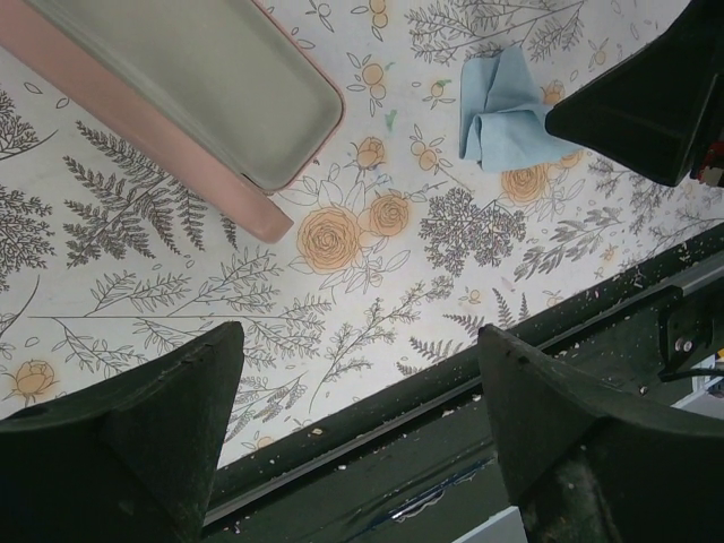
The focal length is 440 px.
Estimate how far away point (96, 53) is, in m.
0.205
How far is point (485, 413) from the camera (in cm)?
34.6
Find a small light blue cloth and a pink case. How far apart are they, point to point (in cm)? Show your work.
Small light blue cloth: pixel (503, 135), depth ≈ 29.2 cm
Pink case: pixel (28, 36), depth ≈ 13.1 cm
Difference in the image plane ≈ 19.5 cm
Depth difference = 29.2 - 13.1 = 16.1 cm
Straight-line distance = √(difference in the image plane² + depth difference²) = √(19.5² + 16.1²) = 25.3 cm
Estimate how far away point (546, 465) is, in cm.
9.2
